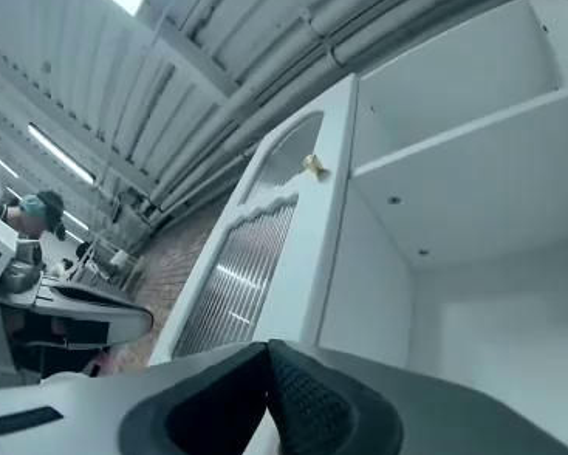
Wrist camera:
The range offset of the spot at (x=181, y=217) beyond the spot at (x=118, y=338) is 2.38 m.
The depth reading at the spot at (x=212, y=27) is 1.18 m.
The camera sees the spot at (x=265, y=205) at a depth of 0.35 m.
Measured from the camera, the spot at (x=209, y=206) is 1.92 m away.
